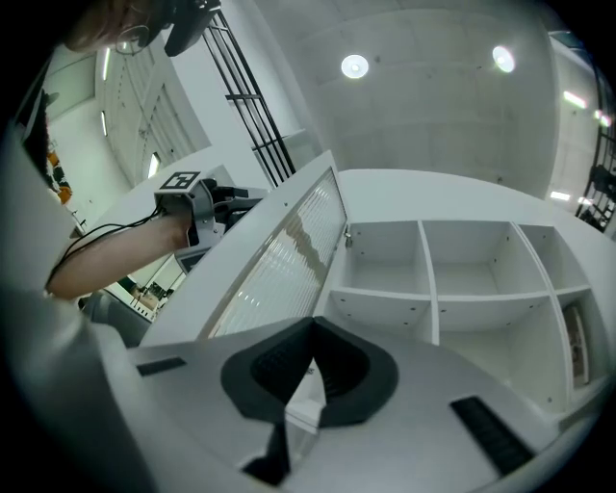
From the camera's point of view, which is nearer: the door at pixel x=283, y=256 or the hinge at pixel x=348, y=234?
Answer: The door is nearer the lens.
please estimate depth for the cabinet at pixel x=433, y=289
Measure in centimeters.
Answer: Maybe 27.7 cm.
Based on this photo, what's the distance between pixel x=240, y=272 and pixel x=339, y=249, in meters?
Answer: Close to 0.352 m.
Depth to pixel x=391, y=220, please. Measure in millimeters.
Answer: The depth is 505 mm.
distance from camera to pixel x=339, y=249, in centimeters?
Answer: The camera is 47.6 cm from pixel x=339, y=249.
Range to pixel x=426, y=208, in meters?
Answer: It's roughly 0.859 m from the lens.
